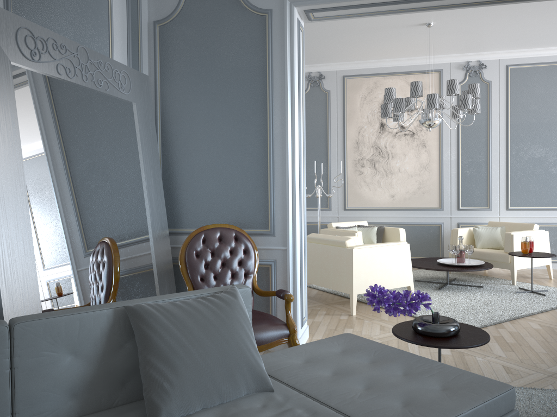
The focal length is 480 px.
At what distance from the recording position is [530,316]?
385 centimetres

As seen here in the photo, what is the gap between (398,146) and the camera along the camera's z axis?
6426mm

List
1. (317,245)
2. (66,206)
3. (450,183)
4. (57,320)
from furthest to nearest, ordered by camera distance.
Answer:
(450,183)
(317,245)
(66,206)
(57,320)

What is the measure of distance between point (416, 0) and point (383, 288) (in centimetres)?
186

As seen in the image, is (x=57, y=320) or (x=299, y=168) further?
(x=299, y=168)

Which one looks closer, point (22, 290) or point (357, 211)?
point (22, 290)

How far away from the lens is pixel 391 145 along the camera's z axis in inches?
254

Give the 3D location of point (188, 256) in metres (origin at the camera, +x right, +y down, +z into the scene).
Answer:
(-0.52, 0.33, 2.81)

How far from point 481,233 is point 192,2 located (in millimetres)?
4199

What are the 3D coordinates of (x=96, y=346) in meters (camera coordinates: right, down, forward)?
(-0.55, 0.44, 1.47)

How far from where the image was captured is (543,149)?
602 centimetres

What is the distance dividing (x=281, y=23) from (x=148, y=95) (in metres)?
0.97

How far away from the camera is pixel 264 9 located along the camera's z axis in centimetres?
306

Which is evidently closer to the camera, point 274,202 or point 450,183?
point 274,202

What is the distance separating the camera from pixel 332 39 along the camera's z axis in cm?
549

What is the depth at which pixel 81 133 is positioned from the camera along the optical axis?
241cm

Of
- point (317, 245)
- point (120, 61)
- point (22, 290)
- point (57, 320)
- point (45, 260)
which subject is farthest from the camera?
point (317, 245)

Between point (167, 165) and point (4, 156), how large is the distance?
1405 mm

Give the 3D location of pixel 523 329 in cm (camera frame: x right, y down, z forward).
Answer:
(178, 94, 350)

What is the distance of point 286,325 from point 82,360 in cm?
137

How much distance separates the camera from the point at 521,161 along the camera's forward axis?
20.0 ft

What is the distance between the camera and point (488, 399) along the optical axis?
1.52 meters

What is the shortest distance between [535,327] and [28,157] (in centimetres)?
349
